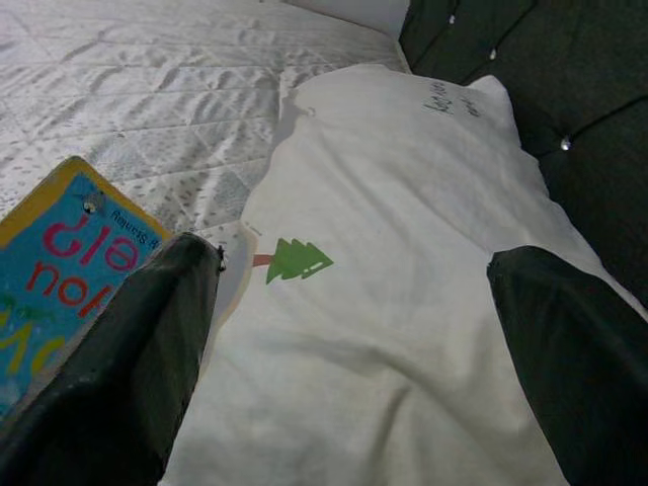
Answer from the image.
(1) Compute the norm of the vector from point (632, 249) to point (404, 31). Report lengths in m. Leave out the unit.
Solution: 1.067
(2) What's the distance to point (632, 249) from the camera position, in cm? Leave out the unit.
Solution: 36.5
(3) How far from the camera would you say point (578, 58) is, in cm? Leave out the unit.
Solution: 48.2
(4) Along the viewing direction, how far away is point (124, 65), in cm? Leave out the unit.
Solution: 68.6
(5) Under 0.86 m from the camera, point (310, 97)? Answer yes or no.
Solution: Yes
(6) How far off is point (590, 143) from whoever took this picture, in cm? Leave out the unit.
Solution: 43.9
